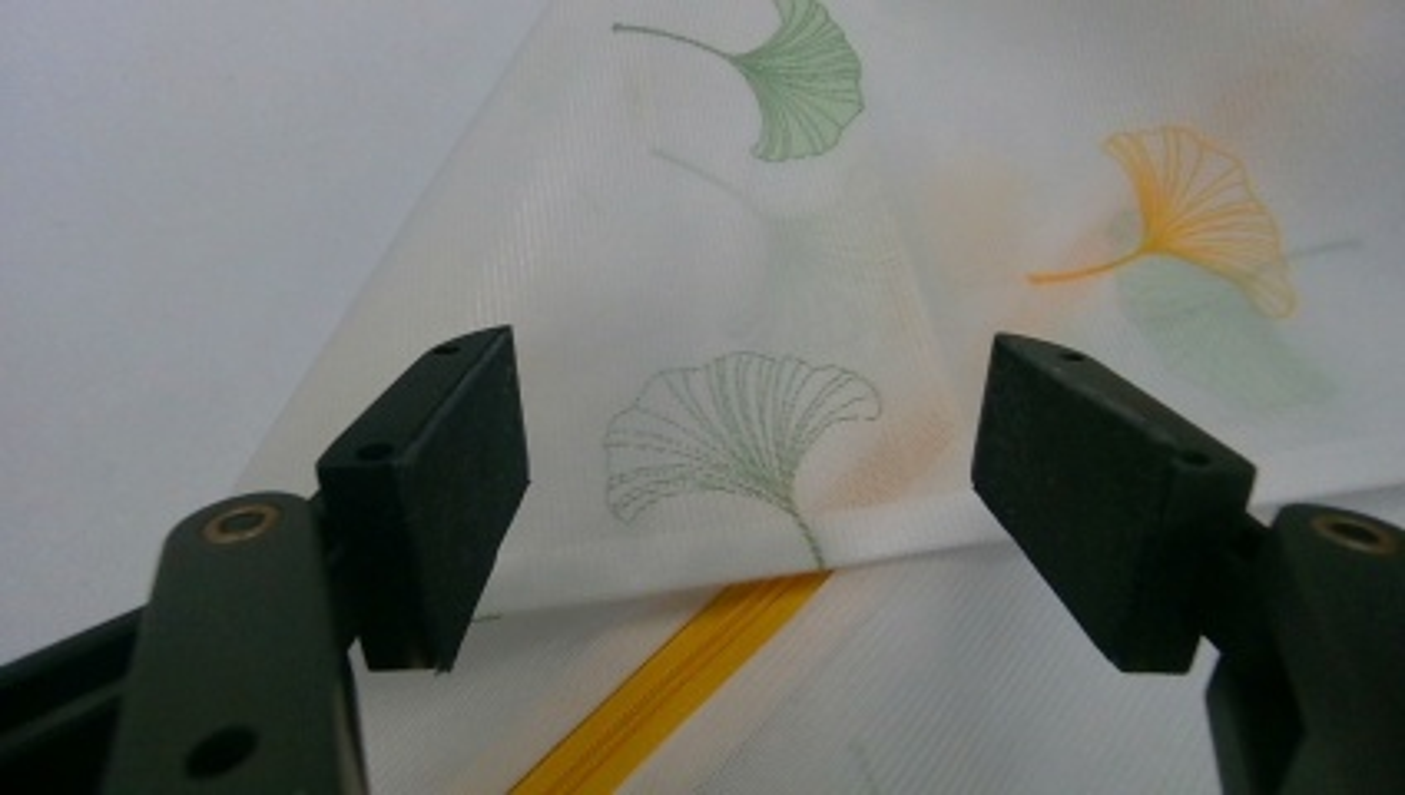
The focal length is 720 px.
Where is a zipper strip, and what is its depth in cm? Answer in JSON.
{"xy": [680, 680], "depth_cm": 12.7}
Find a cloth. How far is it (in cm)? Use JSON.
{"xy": [747, 432], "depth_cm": 14.8}
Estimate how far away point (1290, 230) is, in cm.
16.6
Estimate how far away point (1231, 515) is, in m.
0.064
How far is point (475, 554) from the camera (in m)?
0.086
